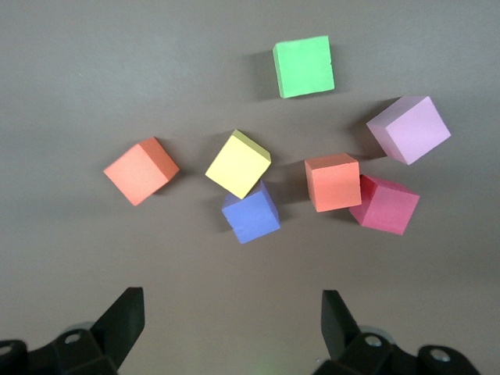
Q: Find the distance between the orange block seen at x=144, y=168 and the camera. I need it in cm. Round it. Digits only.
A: 38
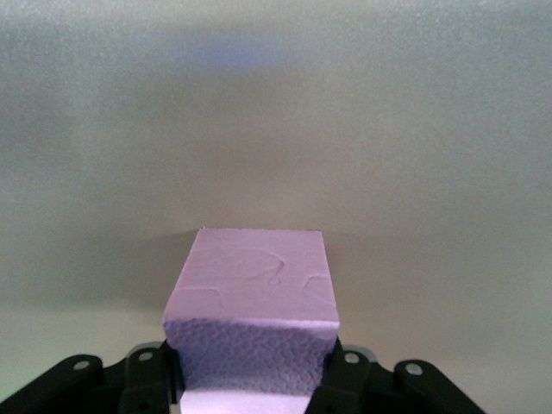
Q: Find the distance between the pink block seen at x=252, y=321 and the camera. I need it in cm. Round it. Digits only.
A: 11
